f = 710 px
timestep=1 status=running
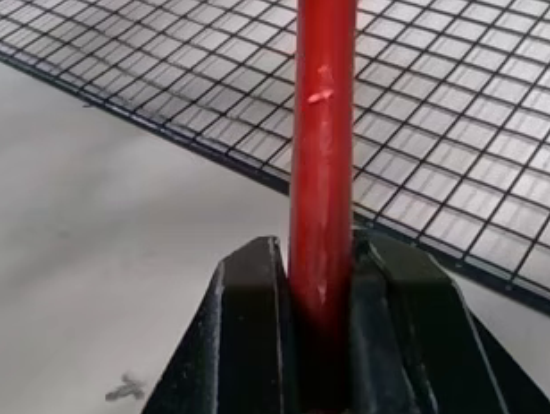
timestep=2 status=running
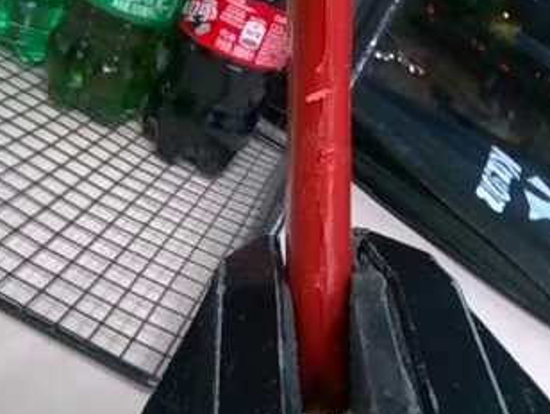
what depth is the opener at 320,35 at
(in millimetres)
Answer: 81
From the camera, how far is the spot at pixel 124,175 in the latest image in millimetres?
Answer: 350
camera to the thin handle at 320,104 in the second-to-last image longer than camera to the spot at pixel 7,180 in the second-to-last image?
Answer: No.
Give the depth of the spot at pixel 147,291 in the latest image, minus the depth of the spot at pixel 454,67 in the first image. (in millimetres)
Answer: 39
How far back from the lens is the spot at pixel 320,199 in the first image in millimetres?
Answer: 79
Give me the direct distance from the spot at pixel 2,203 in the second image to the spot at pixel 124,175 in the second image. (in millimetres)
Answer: 80
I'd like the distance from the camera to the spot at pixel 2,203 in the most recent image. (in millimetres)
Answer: 279
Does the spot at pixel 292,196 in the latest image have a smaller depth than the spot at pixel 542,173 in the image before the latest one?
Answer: Yes.
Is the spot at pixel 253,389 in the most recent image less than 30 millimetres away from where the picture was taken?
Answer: No.
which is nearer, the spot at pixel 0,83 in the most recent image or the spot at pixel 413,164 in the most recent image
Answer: spot at pixel 0,83 in the most recent image
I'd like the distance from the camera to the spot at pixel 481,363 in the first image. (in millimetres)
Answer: 68
